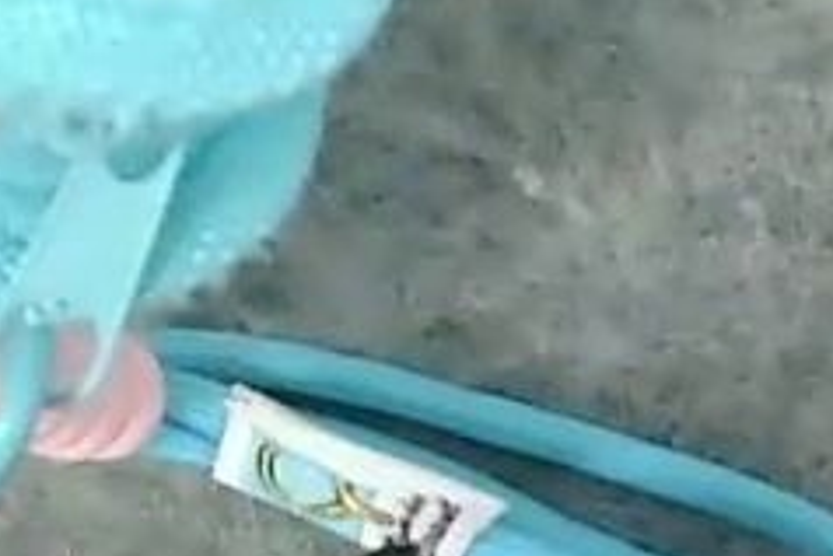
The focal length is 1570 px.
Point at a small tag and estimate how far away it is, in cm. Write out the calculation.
Pixel: (278, 456)
Edges: (225, 436), (469, 542)
Size in the image = sqrt((469 - 225)^2 + (542 - 436)^2) = 266 px
Real size ≈ 3.0 cm
Depth = focal length * real size / size in the image = 1570 * 3.0 / 266 = 17.7 cm
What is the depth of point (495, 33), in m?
0.187
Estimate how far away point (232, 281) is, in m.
0.183
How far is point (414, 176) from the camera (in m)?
0.185
